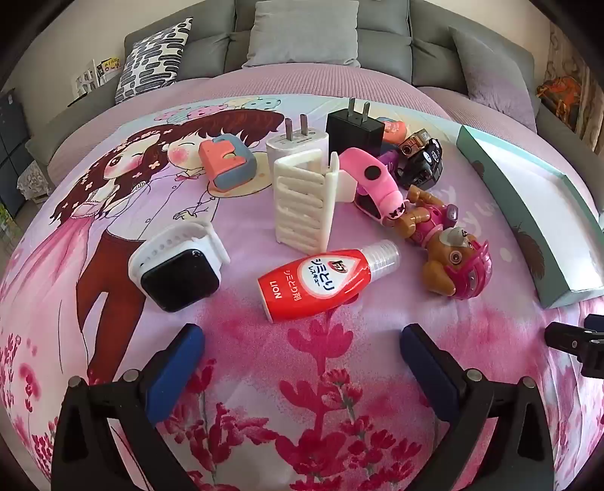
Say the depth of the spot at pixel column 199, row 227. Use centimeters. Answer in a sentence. Seen from the camera, the spot at pixel column 199, row 227 lies at a depth of 11.2 cm.
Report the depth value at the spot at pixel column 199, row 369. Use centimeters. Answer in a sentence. The spot at pixel column 199, row 369 is at a depth of 9.3 cm.
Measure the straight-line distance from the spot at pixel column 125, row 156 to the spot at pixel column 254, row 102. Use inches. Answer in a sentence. The 3D distance between the spot at pixel column 125, row 156 and the spot at pixel column 254, row 102 comes to 7.9 in.
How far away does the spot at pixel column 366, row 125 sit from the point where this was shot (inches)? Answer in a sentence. The camera is separated from the spot at pixel column 366, row 125 by 5.4 in.
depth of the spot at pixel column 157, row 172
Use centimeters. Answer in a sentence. Measured from the camera, the spot at pixel column 157, row 172 is 19.3 cm away.
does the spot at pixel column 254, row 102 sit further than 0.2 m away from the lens Yes
